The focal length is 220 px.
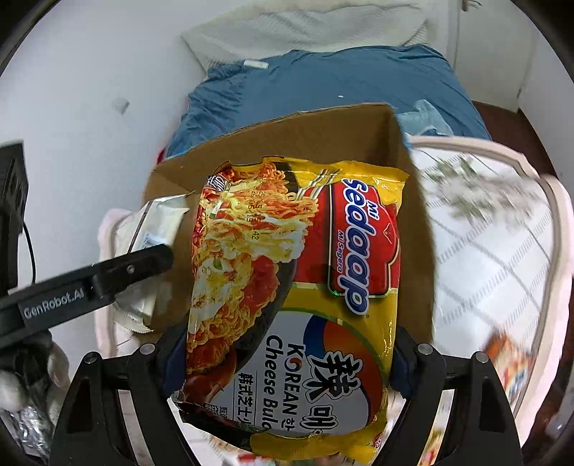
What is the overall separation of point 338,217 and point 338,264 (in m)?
0.020

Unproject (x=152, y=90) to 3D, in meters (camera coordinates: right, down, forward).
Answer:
(-0.664, -0.757, 0.760)

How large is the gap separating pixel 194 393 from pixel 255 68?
4.376 ft

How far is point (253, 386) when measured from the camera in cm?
6.8

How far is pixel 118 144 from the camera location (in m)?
0.672

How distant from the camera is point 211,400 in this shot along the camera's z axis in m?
0.067

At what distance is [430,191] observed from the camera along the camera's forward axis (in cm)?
21.9

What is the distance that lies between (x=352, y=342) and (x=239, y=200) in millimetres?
76

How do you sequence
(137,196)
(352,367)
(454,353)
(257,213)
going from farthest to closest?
(137,196)
(454,353)
(257,213)
(352,367)

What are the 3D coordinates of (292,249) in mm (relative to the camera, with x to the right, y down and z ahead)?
(3, 3, 85)

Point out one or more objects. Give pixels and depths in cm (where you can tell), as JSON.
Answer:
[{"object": "white packet", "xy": [158, 229]}, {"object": "yellow Sedaap noodle packet", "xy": [298, 287], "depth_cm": 8.0}]

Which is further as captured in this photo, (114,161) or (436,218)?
(114,161)

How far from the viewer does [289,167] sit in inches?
4.11

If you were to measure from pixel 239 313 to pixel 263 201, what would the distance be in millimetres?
48

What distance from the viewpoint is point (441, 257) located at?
0.595ft

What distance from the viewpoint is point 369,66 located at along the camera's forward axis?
72.6 centimetres

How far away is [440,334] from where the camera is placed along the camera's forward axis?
0.169 meters

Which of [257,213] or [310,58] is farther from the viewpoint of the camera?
[310,58]
